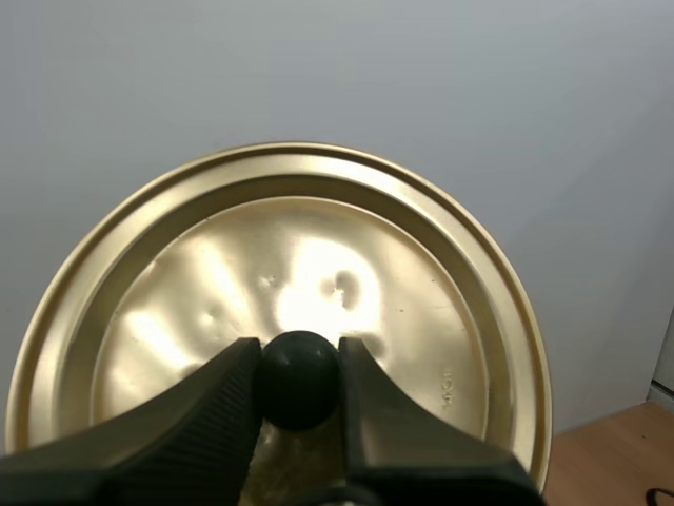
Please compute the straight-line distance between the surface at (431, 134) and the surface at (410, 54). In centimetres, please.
~7.9 cm

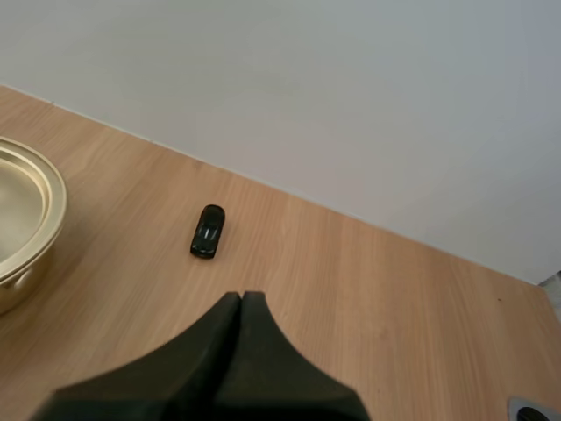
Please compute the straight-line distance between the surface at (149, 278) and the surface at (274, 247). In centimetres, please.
~14.5 cm

